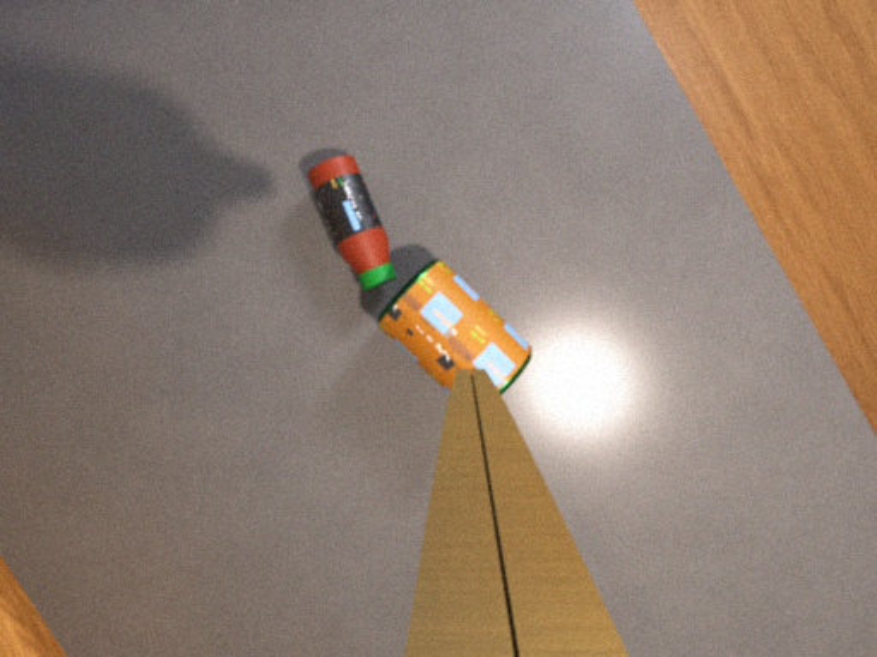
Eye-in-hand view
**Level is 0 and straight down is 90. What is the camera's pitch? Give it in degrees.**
Approx. 85°

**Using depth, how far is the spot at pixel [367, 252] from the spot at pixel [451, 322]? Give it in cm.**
Approx. 9.4 cm

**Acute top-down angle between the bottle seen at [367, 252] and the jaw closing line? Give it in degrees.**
Approx. 67°

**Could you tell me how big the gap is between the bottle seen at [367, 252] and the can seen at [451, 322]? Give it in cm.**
Approx. 1.4 cm

